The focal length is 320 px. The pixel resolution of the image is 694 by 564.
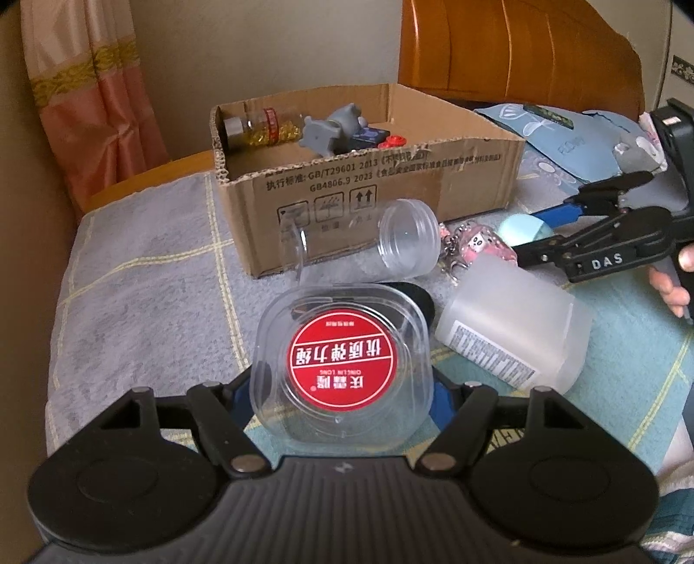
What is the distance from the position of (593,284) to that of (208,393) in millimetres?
296

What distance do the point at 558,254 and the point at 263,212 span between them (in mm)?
198

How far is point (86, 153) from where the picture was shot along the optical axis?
44.2 cm

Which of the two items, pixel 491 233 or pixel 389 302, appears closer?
pixel 389 302

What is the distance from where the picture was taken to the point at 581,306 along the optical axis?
15.3 centimetres

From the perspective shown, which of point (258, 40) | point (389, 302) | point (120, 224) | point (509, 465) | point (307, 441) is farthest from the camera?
point (258, 40)

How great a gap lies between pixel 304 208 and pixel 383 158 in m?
0.060

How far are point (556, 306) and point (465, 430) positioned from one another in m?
0.126

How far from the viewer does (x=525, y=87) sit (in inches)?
32.03

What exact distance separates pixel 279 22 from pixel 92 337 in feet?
2.936

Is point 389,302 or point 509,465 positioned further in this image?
point 389,302

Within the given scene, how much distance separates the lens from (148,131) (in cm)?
55.8

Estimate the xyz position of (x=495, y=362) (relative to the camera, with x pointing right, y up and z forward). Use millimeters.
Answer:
(83, -39, 159)

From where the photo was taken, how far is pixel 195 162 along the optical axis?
0.362m

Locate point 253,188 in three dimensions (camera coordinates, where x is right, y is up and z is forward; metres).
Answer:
(-0.051, 0.058, 0.173)

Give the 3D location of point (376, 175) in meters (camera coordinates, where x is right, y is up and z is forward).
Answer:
(0.021, 0.075, 0.200)

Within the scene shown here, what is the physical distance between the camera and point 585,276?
0.532 ft

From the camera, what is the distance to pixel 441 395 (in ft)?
0.370

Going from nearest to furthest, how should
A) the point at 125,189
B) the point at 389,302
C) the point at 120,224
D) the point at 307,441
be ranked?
the point at 307,441, the point at 389,302, the point at 120,224, the point at 125,189

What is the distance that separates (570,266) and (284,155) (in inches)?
11.93

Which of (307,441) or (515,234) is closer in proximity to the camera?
(307,441)

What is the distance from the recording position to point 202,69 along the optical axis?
0.660 metres

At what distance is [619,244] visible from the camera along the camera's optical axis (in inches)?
5.40
